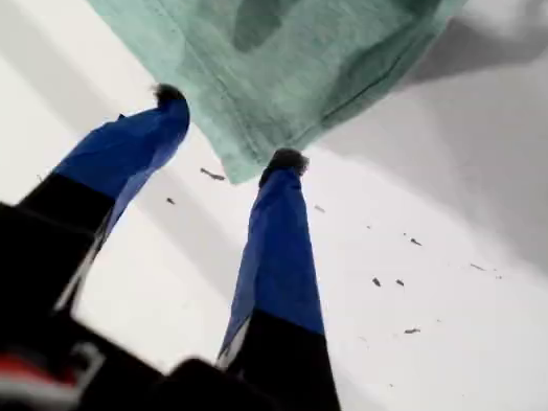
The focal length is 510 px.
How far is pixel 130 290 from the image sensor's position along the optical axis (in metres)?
0.260

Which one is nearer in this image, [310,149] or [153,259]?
[310,149]

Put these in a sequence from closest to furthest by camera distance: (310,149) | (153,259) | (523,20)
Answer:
(523,20) < (310,149) < (153,259)

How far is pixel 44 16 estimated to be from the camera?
0.577 feet

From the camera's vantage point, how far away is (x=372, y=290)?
186mm

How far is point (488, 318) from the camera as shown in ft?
0.566

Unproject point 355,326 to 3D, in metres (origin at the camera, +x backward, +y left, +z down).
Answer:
(-0.203, -0.032, 0.048)

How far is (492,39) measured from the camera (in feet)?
0.392

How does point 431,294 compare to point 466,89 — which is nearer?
point 466,89

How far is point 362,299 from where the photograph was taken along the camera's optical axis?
19.2 cm

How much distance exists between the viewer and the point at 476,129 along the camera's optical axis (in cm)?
13.3

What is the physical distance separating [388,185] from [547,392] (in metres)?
0.097

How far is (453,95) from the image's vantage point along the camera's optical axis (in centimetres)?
13.0

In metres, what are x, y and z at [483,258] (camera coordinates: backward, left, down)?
(-0.158, -0.063, 0.016)

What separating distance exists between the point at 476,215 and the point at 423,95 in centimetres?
4.0

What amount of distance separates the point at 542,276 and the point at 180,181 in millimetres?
124

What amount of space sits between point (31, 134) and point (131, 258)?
0.071 m

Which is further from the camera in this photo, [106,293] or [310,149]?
[106,293]

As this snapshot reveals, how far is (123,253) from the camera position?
0.791 feet

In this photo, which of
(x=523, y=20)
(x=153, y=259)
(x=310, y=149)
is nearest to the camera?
(x=523, y=20)

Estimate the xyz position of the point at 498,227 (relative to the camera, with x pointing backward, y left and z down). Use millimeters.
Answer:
(-149, -64, 6)

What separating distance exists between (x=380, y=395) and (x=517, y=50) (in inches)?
6.27
